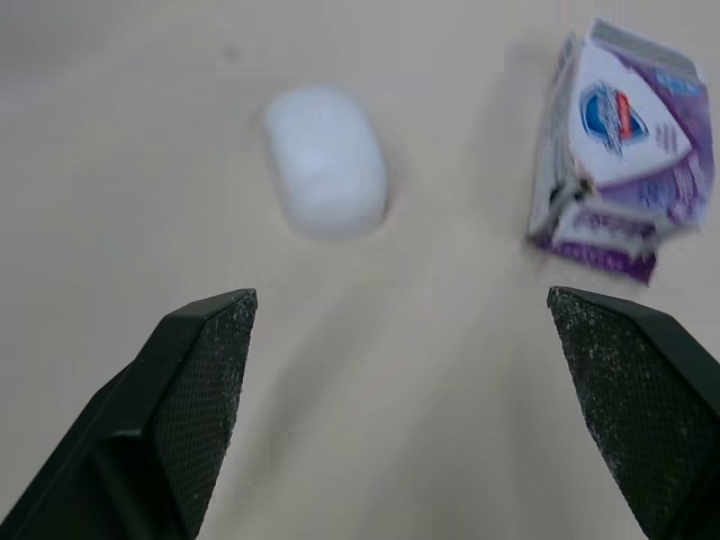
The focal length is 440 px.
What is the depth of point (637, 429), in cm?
7.1
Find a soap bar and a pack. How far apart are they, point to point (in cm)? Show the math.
Soap bar: at (325, 164), depth ~ 15.6 cm
Pack: at (626, 146), depth ~ 16.0 cm
Difference in the image plane ~ 11.0 cm
Depth difference = 16.0 - 15.6 = 0.4 cm
Total distance = sqrt(difference in the image plane**2 + depth difference**2) = sqrt(11.0**2 + 0.4**2) = 11.0 cm
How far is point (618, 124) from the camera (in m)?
0.17
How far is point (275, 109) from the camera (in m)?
0.17
